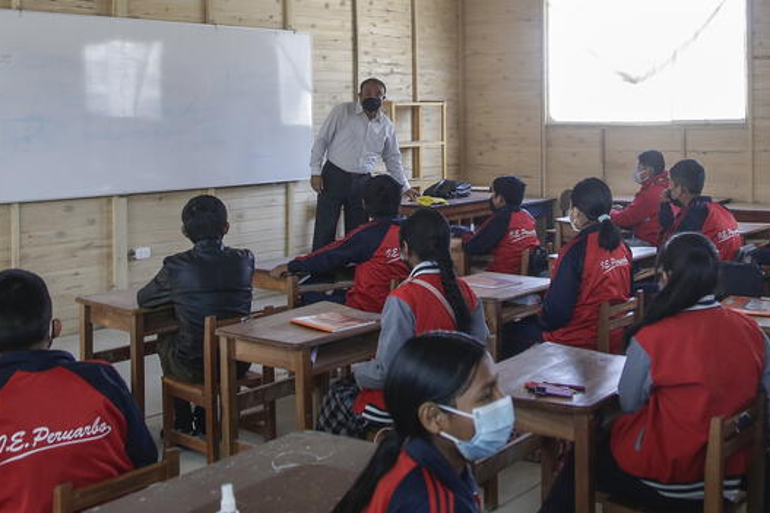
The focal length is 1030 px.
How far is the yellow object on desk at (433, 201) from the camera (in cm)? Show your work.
Opposite edges: (415, 200), (448, 202)
Real size ~ 24.9 cm
Size in pixels = sqrt((448 - 415)**2 + (202 - 200)**2) = 33 px
Distance = focal length * real size / size in pixels = 1030 * 24.9 / 33 = 777.2 cm
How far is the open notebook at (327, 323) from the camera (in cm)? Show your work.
Opposite edges: (290, 322), (375, 322)
Real size ~ 31.6 cm
Size in pixels = 375 - 290 = 85 px
Distance = focal length * real size / size in pixels = 1030 * 31.6 / 85 = 382.9 cm
